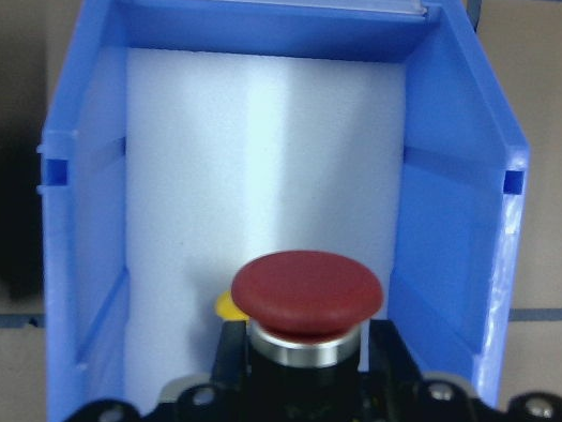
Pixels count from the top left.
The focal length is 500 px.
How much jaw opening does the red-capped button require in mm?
Somewhere near 42 millimetres.

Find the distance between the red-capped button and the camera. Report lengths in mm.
Its depth is about 134 millimetres.

